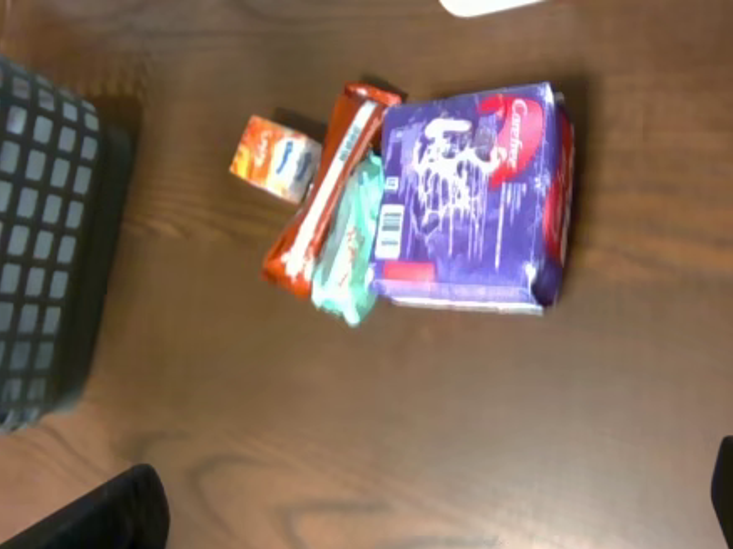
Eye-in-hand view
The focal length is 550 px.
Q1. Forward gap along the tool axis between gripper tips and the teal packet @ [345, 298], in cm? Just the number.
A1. 27.5

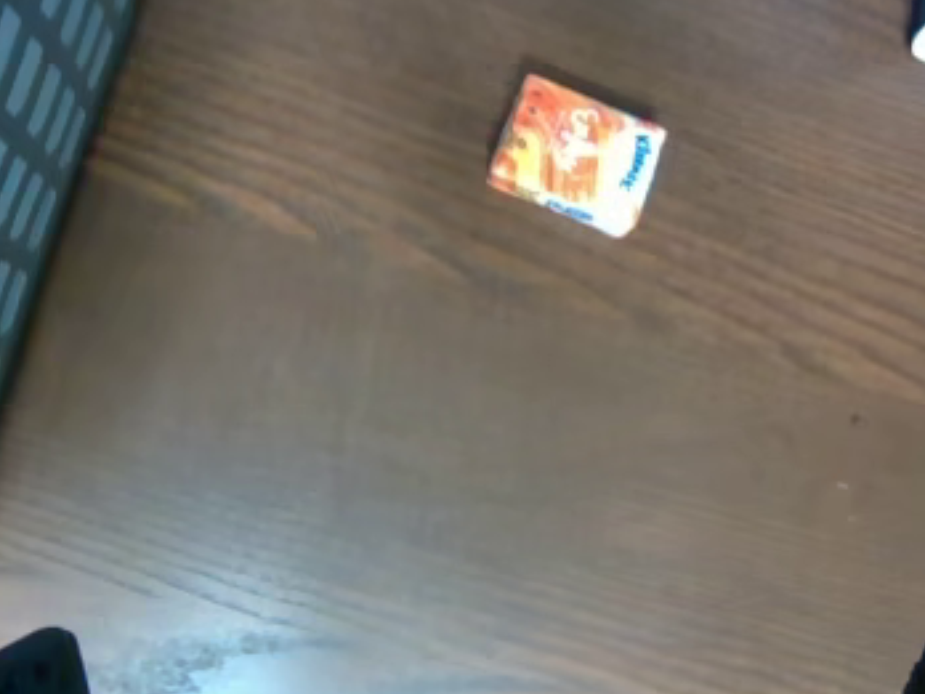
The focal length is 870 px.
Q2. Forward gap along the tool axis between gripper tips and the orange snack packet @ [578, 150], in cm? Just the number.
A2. 35.0

